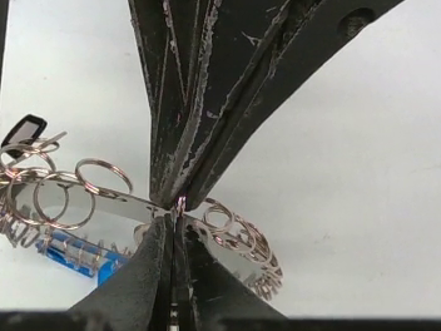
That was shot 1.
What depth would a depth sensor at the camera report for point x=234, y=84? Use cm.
Roughly 14.1 centimetres from the viewpoint.
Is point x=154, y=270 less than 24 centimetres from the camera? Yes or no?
yes
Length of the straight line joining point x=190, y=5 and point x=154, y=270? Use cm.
~8.2 centimetres
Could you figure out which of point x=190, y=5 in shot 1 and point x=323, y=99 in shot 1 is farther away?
It would be point x=323, y=99 in shot 1.
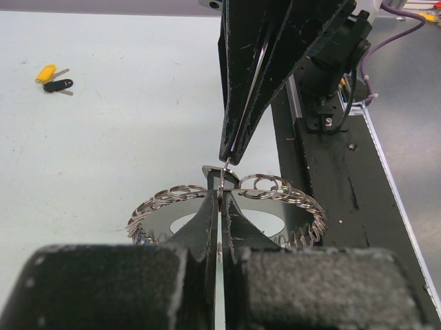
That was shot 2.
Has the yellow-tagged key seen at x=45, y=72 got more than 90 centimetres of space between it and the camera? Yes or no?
no
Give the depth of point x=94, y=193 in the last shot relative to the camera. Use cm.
Approximately 37.8 centimetres.
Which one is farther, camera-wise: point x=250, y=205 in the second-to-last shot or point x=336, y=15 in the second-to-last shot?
Point x=250, y=205 in the second-to-last shot.
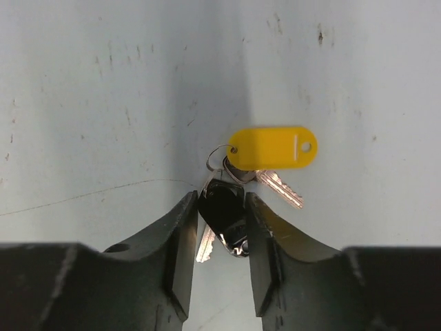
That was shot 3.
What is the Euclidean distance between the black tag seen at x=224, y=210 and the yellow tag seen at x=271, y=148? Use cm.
Around 4.4 centimetres.
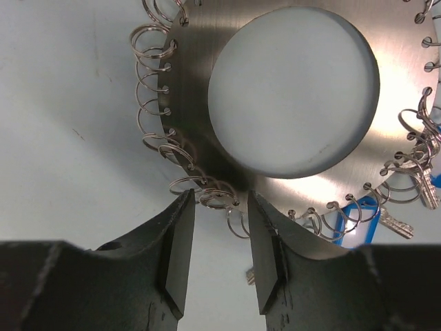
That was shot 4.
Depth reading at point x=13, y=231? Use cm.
Roughly 20.2 centimetres.
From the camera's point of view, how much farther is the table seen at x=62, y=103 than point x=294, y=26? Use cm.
Close to 2.3 centimetres.
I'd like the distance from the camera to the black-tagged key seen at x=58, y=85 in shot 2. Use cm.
It's about 48.0 centimetres away.
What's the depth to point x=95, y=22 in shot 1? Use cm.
It's roughly 39.9 centimetres from the lens.
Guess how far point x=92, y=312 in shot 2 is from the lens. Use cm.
Maybe 3.0 centimetres.
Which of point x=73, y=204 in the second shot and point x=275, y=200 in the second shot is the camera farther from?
Point x=73, y=204 in the second shot, by depth.
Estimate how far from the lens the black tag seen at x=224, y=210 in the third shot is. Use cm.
Its depth is about 15.2 centimetres.
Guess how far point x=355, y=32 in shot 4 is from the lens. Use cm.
14.3 centimetres or so.
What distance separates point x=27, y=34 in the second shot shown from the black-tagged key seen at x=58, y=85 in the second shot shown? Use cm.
That's roughly 19.5 centimetres.
